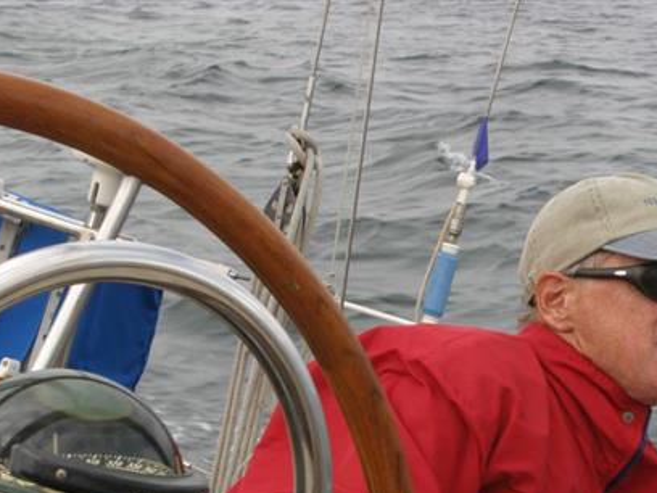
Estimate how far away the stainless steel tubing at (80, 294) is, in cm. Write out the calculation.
Edge pixels: (122, 175), (56, 367)
Actual size ≈ 23.3 cm
Size in pixels = √((122 − 56)² + (367 − 175)²) = 203 px
Focal length ≈ 3260 px
Depth = focal length × actual size ÷ size in pixels = 3260 × 23.3 ÷ 203 = 374.2 cm
